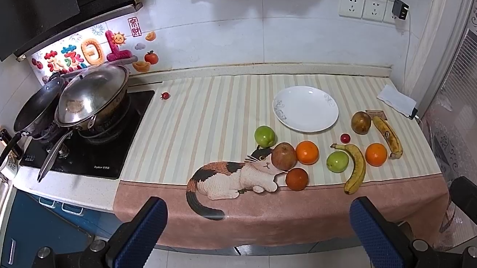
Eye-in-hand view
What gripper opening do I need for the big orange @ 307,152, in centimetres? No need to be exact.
6 centimetres.

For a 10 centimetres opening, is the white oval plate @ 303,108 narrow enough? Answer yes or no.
No.

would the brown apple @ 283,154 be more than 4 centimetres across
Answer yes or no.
Yes.

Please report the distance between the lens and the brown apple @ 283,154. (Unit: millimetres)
525 millimetres.

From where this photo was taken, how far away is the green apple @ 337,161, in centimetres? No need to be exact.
52 centimetres.

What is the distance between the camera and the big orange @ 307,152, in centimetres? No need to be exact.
54 centimetres.

